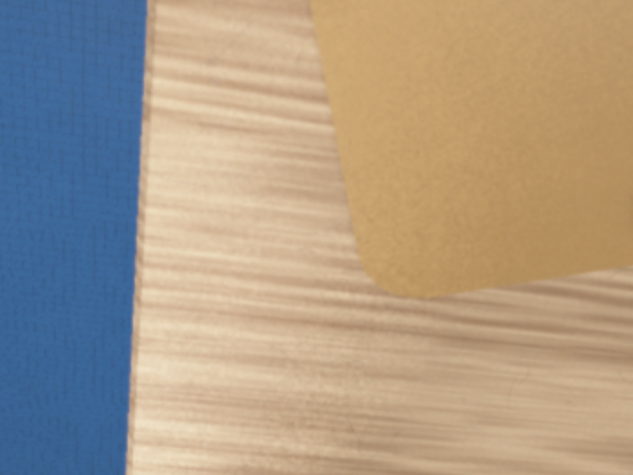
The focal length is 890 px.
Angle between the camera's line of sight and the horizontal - 54°
